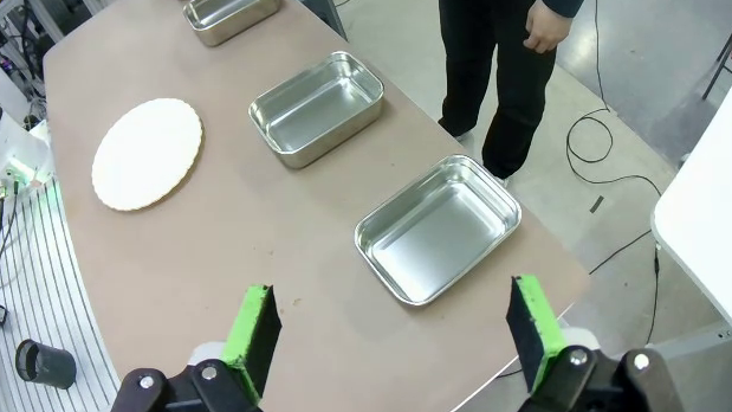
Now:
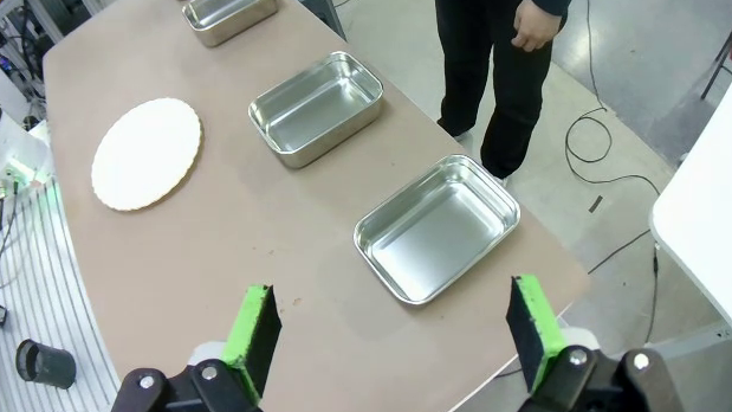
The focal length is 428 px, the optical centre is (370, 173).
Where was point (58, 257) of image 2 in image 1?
[58, 257]
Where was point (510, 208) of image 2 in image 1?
[511, 209]
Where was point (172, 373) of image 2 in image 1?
[171, 373]
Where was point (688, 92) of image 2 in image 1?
[689, 93]
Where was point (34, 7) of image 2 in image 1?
[35, 6]
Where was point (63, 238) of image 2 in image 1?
[63, 238]
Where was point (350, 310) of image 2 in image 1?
[351, 311]
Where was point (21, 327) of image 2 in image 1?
[21, 327]
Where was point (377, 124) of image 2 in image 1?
[378, 125]
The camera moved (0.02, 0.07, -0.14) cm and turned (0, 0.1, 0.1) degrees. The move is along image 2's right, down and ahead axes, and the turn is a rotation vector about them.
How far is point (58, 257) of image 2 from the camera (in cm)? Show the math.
Match in image 1: (58, 257)
Lens distortion: too large to triangulate
Depth ≈ 75.7 cm
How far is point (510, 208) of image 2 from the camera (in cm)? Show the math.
Match in image 1: (511, 209)
Lens distortion: small
Corrected for the turn = (511, 209) rotated by (0, -0.1, -0.1) degrees = (510, 209)
Shift in y = 209 − 208 = 1 px, too small to triangulate
Depth ≈ 50.8 cm
